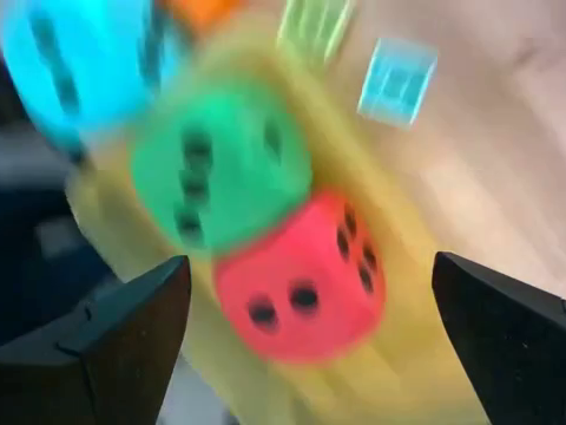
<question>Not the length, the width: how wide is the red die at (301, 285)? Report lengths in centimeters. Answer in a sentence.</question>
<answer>I'd estimate 9.9 cm.</answer>
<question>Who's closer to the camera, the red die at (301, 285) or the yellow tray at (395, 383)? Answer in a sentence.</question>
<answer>The red die is closest.</answer>
